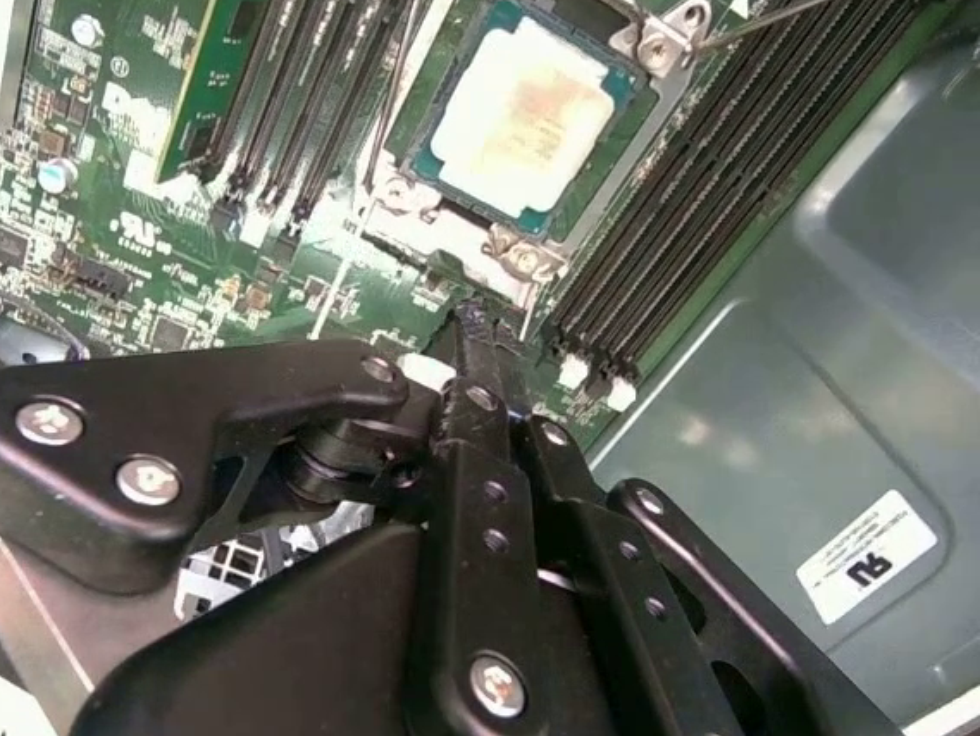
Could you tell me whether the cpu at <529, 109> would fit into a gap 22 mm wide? No.
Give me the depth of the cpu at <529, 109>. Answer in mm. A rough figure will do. 194 mm.
